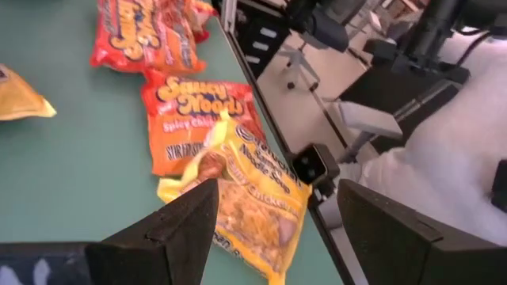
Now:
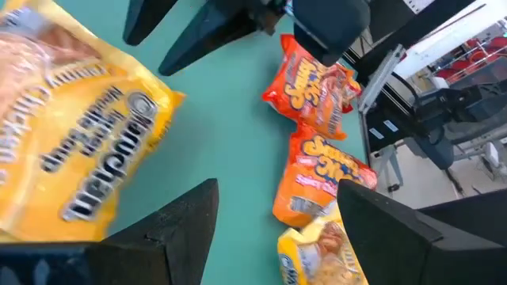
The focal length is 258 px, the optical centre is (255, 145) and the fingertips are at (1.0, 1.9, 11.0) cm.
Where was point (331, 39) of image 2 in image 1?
out of view
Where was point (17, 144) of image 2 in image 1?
out of view
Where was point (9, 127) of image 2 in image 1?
out of view
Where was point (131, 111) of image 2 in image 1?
out of view
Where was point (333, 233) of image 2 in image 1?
[211, 161]
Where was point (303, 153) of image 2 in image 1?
[160, 102]
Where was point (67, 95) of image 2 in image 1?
out of view
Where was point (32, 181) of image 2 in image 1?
out of view
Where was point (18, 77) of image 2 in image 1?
out of view
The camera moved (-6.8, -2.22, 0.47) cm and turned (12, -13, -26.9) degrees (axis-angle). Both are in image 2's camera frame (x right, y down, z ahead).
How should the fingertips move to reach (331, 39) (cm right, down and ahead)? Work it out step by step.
Same point in image 1: out of view, so can't triangulate
Depth by eye ≈ 12.2 cm
Right of the camera = (x − centre x) × depth / focal length = (331 − 255) × 12.2 / 258 = 3.6 cm
Down from the camera = (y − centre y) × depth / focal length = (39 − 145) × 12.2 / 258 = -5.0 cm
Offset = (right, down, depth) − fingertips = (3.6, -5.0, 12.2) − (1.0, 1.9, 11.0) = (2.6, -6.9, 1.2) cm
Between the fingers? no
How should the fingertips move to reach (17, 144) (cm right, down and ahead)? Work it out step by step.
Same point in image 1: out of view, so can't triangulate
Depth by eye ≈ 12.1 cm
Right of the camera = (x − centre x) × depth / focal length = (17 − 255) × 12.1 / 258 = -11.2 cm
Down from the camera = (y − centre y) × depth / focal length = (144 − 145) × 12.1 / 258 = 0.0 cm
Offset = (right, down, depth) − fingertips = (-11.2, 0.0, 12.1) − (1.0, 1.9, 11.0) = (-12.2, -1.9, 1.1) cm
Between the fingers? no
